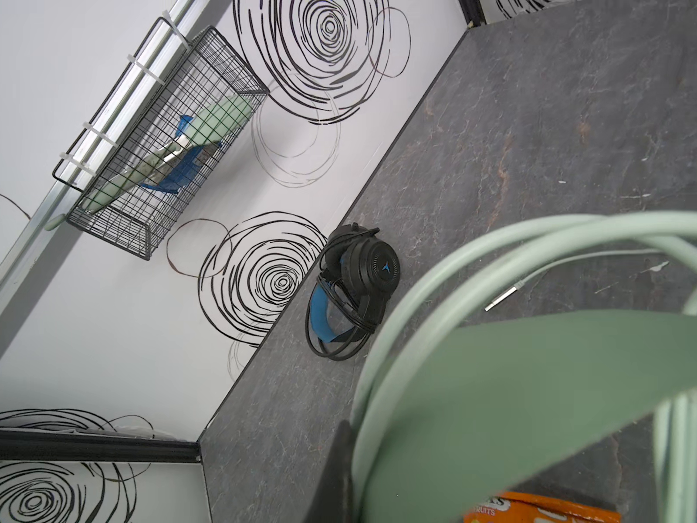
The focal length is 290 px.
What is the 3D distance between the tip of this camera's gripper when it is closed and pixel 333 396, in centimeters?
42.8

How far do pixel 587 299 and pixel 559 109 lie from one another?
294 mm

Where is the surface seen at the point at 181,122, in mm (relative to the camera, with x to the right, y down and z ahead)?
(-219, -170, 398)

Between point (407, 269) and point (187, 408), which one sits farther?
point (187, 408)

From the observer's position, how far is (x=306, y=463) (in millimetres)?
466

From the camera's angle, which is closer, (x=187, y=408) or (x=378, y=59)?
(x=378, y=59)

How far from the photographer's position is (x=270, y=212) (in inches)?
25.55

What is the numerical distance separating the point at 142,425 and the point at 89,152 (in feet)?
1.78

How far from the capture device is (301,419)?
513 mm

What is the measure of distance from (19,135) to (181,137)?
0.26 meters

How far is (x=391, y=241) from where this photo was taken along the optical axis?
55.4 cm

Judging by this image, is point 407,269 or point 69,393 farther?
point 69,393

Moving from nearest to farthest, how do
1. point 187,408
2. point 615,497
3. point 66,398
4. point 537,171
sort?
point 615,497 < point 537,171 < point 66,398 < point 187,408

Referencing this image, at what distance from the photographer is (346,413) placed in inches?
17.99

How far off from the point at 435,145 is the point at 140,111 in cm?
50.8

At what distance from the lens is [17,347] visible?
514mm

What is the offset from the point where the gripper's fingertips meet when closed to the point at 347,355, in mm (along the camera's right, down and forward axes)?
(-4, 95, 393)

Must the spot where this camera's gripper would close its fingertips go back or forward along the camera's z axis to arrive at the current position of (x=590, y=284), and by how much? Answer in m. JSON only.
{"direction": "forward", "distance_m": 0.223}

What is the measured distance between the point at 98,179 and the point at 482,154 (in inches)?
23.97

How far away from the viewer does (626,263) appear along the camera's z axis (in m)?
0.30

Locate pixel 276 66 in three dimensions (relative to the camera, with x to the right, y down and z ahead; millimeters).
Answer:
(-132, -341, 558)

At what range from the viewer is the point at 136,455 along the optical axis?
25.00 inches

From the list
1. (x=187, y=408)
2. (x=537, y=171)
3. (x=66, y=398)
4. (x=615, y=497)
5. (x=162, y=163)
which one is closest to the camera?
(x=615, y=497)

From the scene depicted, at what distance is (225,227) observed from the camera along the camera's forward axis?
617mm

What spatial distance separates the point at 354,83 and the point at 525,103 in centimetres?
34.2

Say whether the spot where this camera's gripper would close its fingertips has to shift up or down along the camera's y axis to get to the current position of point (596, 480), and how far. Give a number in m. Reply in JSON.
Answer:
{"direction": "down", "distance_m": 0.133}

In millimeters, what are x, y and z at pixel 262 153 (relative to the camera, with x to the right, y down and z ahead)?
(-172, -203, 600)
